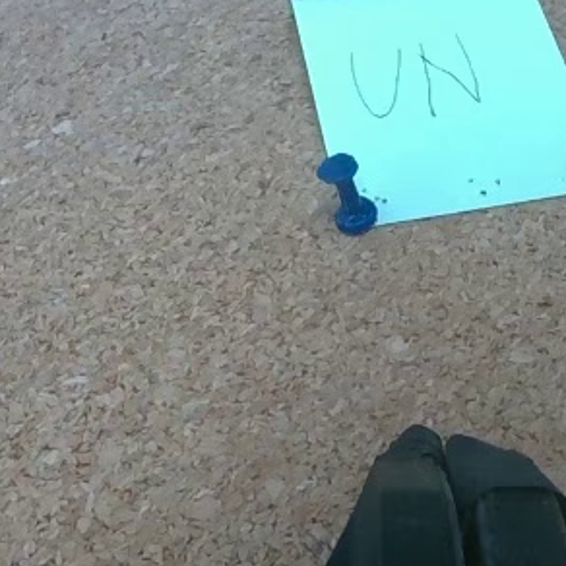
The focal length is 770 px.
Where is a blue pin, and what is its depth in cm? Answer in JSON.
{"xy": [345, 198], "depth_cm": 12.9}
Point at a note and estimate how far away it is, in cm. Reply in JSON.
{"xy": [446, 92], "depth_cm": 15.3}
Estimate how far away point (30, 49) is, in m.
0.165
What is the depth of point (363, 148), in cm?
14.4
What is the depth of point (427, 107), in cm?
15.0
